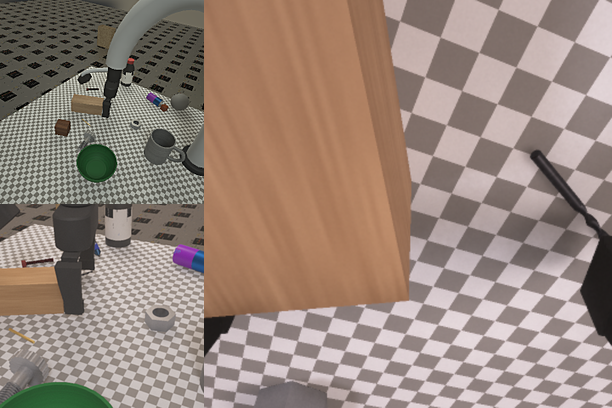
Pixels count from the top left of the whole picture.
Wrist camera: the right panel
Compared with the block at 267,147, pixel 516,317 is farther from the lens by 10 centimetres.
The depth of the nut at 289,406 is 18 centimetres.
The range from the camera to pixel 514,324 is 16 centimetres.
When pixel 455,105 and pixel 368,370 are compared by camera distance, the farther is pixel 368,370.
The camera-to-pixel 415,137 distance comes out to 11 centimetres.
